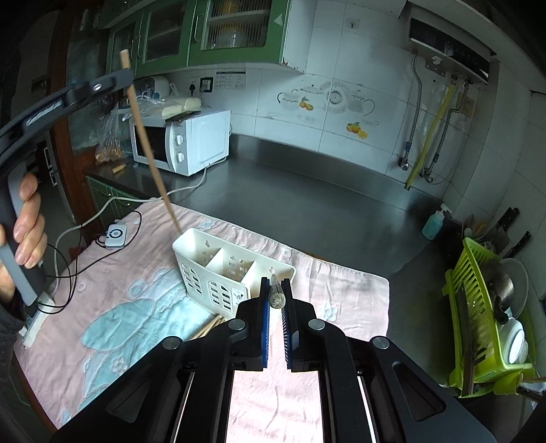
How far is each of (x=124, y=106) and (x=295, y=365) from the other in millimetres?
1430

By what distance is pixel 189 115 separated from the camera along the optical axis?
0.68 m

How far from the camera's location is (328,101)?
2.478 ft

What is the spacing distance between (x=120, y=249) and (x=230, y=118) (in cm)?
75.5

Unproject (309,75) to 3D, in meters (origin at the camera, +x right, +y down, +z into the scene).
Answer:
(0.159, -0.676, 0.710)

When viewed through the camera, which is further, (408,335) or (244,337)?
(408,335)

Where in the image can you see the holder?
[218, 269]

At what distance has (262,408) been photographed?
251 millimetres

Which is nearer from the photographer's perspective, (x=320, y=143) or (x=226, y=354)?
(x=226, y=354)

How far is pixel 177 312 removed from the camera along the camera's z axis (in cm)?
36.7

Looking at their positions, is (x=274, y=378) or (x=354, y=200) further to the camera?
(x=354, y=200)

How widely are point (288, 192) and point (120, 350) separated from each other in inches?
29.41

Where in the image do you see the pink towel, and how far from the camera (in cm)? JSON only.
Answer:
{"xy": [143, 293], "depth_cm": 38.3}

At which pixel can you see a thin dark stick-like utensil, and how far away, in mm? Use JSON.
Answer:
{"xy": [276, 295], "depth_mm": 103}

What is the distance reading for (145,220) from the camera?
21.98 inches

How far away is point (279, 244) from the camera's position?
0.56 metres

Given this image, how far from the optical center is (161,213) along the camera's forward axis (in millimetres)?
592

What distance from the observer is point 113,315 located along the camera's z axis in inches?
12.71

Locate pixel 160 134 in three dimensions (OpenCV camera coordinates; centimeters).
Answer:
(-47.5, -41.5, 72.9)

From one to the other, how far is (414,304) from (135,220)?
0.85 meters
